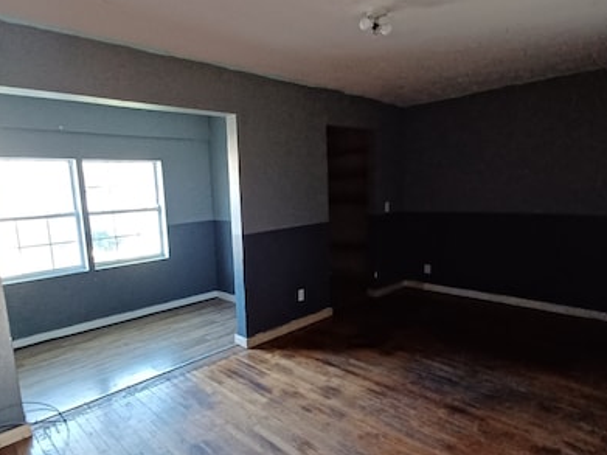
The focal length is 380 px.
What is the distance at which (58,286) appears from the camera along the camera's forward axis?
12.4 ft

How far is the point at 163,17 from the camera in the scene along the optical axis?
2.16 m

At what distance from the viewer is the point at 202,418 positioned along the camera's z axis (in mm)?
2400

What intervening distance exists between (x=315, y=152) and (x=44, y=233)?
2.91m

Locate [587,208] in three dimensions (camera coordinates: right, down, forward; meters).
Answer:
(2.82, -0.18, 4.03)

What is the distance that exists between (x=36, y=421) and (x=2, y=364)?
510 mm

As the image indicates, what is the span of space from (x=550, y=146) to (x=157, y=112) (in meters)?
4.27

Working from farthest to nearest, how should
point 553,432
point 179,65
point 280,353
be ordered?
1. point 280,353
2. point 179,65
3. point 553,432

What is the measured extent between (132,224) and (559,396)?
4.32m

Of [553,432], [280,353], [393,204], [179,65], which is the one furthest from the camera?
[393,204]

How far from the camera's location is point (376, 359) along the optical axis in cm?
320

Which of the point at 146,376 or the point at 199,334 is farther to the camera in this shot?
the point at 199,334

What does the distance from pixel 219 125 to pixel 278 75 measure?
1.60m

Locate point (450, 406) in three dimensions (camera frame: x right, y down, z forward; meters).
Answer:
(0.95, 1.17, 2.52)

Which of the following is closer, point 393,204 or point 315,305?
point 315,305

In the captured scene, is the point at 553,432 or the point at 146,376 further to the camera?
the point at 146,376

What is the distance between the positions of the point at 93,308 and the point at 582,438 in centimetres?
427

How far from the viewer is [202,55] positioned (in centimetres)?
281

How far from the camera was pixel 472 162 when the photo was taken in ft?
15.4

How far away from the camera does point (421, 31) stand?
261 cm

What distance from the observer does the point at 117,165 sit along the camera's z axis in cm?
428

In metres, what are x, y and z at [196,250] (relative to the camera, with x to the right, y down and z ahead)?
(-1.42, 0.31, 4.95)

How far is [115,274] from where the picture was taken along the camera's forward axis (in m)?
4.23
